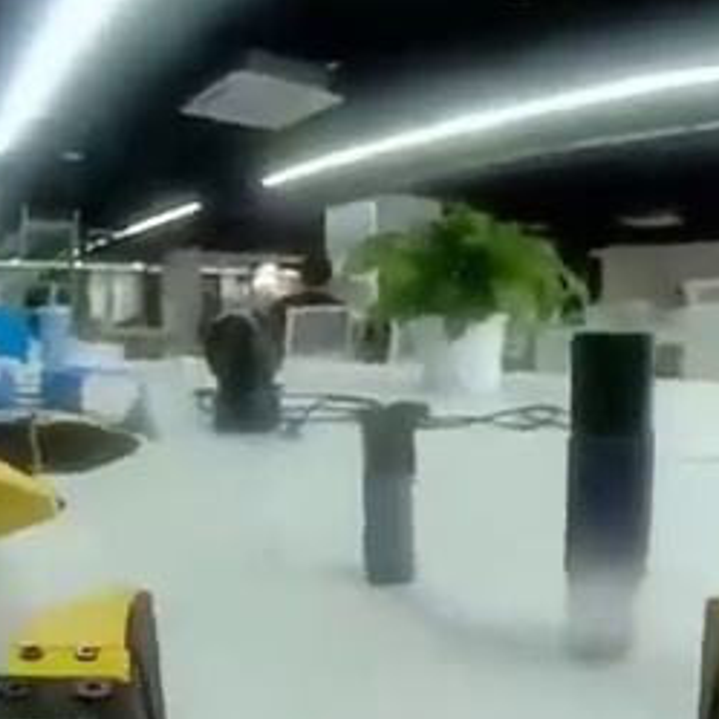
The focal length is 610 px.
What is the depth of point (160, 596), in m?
0.248
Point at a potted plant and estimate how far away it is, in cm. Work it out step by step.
Location: (466, 272)
Edge pixels: (414, 326), (536, 235)
Size in pixels = √((536 − 414)² + (326 − 235)²) = 152 px
Physical size ≈ 24.5 cm
Depth = focal length × physical size / size in pixels = 610 × 24.5 / 152 = 98.3 cm
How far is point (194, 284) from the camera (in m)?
4.873
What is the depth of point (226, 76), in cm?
330.6
